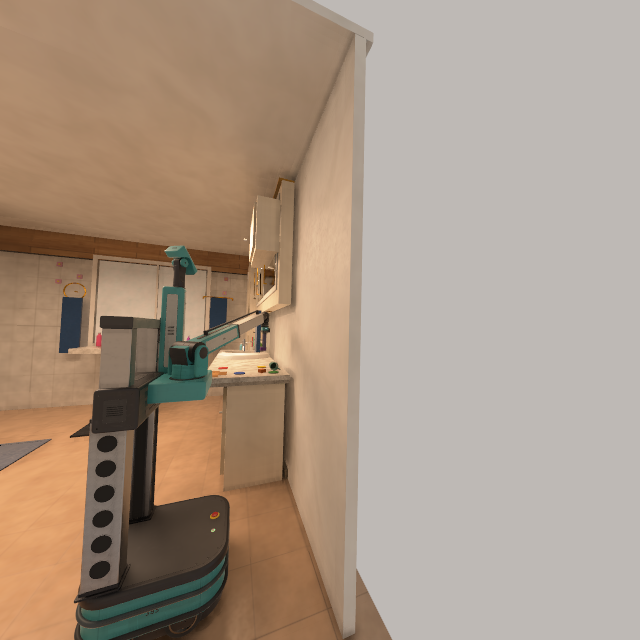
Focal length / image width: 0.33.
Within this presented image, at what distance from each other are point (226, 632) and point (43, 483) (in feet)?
6.722

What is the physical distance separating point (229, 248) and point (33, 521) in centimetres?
368.2

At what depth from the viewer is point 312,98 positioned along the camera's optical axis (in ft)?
4.576

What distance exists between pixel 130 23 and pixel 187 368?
1626 millimetres

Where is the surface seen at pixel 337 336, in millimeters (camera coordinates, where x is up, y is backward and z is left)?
(-82, -1144, -87)

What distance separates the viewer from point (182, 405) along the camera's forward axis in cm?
379.1

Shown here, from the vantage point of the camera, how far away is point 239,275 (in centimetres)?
456.1

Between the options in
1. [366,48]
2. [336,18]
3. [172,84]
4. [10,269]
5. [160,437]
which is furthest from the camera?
[10,269]

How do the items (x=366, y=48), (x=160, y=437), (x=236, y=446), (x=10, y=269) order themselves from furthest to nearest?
(x=10, y=269), (x=160, y=437), (x=236, y=446), (x=366, y=48)

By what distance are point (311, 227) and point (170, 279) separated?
11.658ft

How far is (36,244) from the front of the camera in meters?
3.484

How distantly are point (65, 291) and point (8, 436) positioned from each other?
2.109 meters

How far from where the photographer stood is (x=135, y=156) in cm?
191.5

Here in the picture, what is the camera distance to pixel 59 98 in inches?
56.48

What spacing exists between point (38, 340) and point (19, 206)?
6.427ft

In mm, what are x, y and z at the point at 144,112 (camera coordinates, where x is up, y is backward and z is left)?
(1359, -1515, 1150)

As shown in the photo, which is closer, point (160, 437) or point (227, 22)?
point (227, 22)

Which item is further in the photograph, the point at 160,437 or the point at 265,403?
the point at 160,437

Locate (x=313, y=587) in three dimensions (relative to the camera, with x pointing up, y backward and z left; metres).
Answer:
(-1.359, -1.175, 0.033)

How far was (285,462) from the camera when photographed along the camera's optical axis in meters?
2.122

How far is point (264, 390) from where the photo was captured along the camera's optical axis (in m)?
1.966

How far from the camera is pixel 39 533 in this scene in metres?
1.436

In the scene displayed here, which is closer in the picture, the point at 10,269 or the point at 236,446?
the point at 236,446
